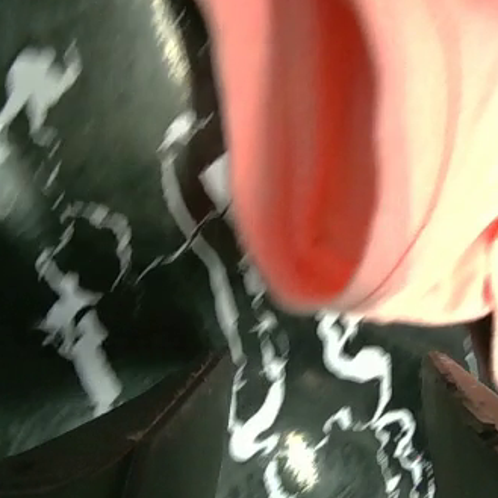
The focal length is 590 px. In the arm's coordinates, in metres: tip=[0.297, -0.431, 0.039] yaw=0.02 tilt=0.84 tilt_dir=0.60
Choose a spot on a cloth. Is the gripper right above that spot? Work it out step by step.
Cloth: pixel (471, 108)
Where the gripper would land: (266, 331)
Offset right in the image ≈ 0.026 m
Offset up in the image ≈ 0.063 m
Image right, in the arm's axes = (cos(yaw), sin(yaw)) = (cos(0.02), sin(0.02)) = (1.000, 0.020)
Image up, in the arm's axes = (-sin(yaw), cos(yaw)) = (-0.020, 1.000)
Move = offset right · image right + offset up · image up = 0.026 · (1.000, 0.020) + 0.063 · (-0.020, 1.000) = (0.025, 0.064) m
New position = tip + move = (0.297, -0.431) + (0.025, 0.064) = (0.322, -0.367) m
Distance to move = √(0.025² + 0.064²) = 0.069 m
Lined up (within 0.02 m)? 0.069 ≥ 0.02, so no
